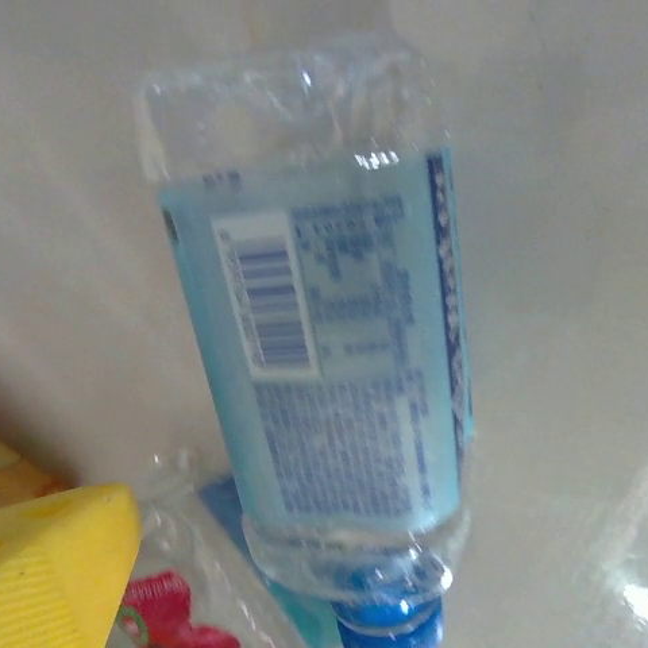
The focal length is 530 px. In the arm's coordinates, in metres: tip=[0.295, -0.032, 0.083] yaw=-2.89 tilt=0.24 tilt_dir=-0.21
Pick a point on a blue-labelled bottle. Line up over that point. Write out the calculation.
Blue-labelled bottle: at (299, 165)
Where the gripper would land: (418, 462)
Gap right in the picture: about -0.021 m
Gap up in the picture: about 0.058 m
Picture right, in the arm's axes = (cos(yaw), sin(yaw)) = (cos(-2.89), sin(-2.89)) = (-0.969, -0.249)
Picture up, in the arm's axes = (-sin(yaw), cos(yaw)) = (0.249, -0.969)
Move = gap right * picture right + gap up * picture up = -0.021 * (-0.969, -0.249) + 0.058 * (0.249, -0.969) = (0.035, -0.051) m
New position = tip + move = (0.295, -0.032) + (0.035, -0.051) = (0.330, -0.083) m
Length of the move = sqrt(0.035^2 + (-0.051)^2) = 0.062 m
Lined up already (within 0.02 m)? 0.062 >= 0.02, so no
